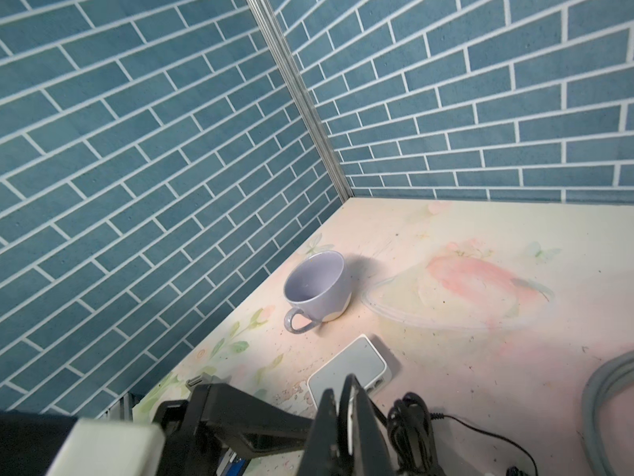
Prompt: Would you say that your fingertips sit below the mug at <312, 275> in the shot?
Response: Yes.

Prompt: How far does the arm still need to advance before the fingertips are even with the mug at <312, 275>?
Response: 37.9 cm.

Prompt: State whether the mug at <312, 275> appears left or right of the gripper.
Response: Left.

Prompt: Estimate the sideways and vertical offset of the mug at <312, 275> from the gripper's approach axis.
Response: Left 5.0 cm / down 18.7 cm.

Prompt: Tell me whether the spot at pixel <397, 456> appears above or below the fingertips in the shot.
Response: Below.

